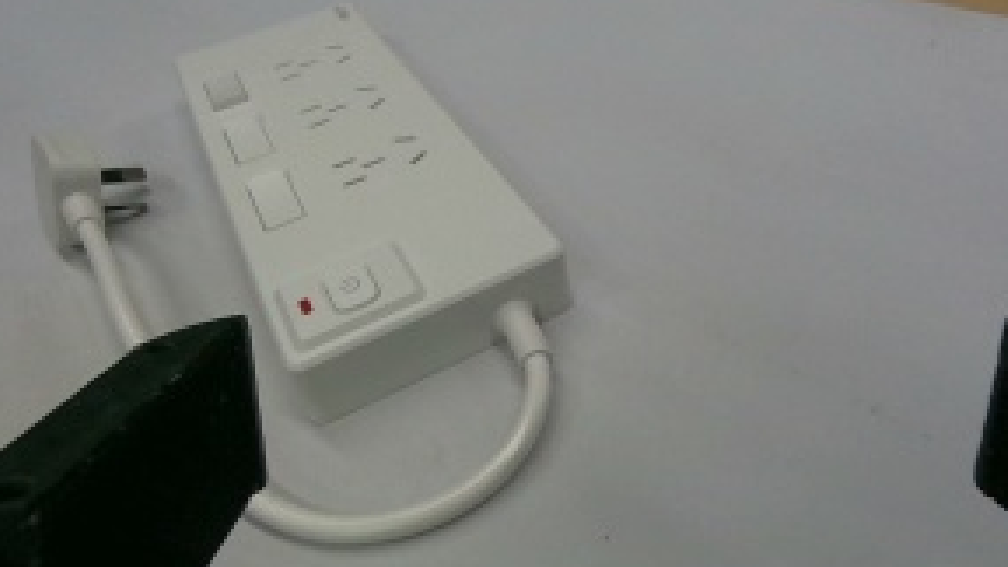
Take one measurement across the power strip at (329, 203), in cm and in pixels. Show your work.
Physical size ≈ 8.2 cm
Endpoints: (243, 244), (465, 140)
Size in pixels = √((465 - 243)² + (244 - 140)²) = 245 px
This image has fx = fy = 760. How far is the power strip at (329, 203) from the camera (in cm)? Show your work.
Distance from the camera = focal length × physical size / size in pixels = 760 × 8.2 / 245 = 25.4 cm
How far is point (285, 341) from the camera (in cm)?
20.9
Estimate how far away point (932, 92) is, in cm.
30.4
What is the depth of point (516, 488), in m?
0.20
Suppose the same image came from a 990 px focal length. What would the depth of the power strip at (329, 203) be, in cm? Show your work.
Distance from the camera = focal length × physical size / size in pixels = 990 × 8.2 / 245 = 33.1 cm
